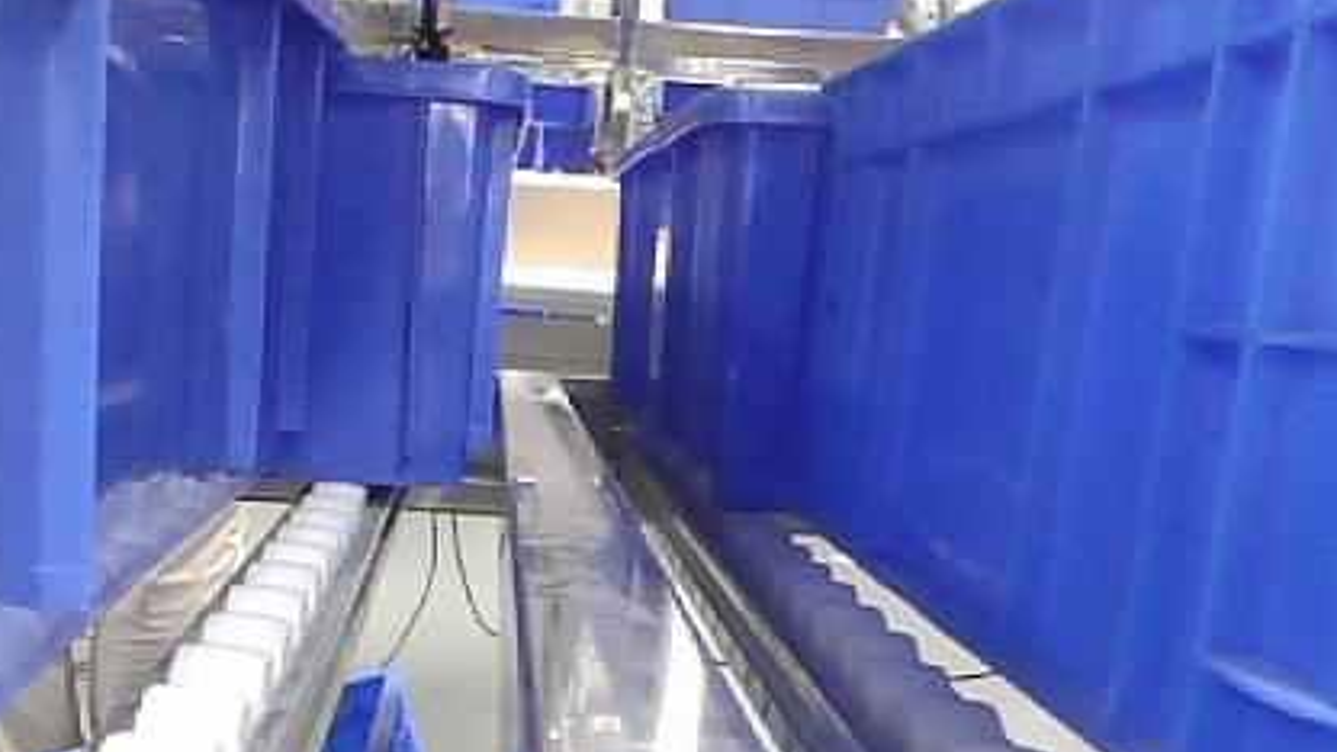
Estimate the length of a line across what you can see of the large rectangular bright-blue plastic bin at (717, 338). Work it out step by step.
True span ~ 15.8 cm
Edges: (712, 479), (727, 88)
Apparent span = sqrt((727 - 712)**2 + (479 - 88)**2) = 391 px
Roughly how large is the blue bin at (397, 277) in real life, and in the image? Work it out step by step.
True span ~ 17.3 cm
Edges: (377, 481), (419, 65)
Apparent span = sqrt((419 - 377)**2 + (481 - 65)**2) = 418 px
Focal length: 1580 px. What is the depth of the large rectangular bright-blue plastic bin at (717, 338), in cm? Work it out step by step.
Depth = focal length * true span / apparent span = 1580 * 15.8 / 391 = 63.8 cm
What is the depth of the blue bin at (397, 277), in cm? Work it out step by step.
Depth = focal length * true span / apparent span = 1580 * 17.3 / 418 = 65.4 cm
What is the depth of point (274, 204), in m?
0.58
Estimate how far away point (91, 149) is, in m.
0.32
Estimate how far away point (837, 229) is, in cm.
58.6
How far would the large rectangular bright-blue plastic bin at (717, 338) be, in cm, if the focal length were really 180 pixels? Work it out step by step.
Depth = focal length * true span / apparent span = 180 * 15.8 / 391 = 7.3 cm
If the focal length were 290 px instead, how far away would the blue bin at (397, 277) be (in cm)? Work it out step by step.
Depth = focal length * true span / apparent span = 290 * 17.3 / 418 = 12.0 cm
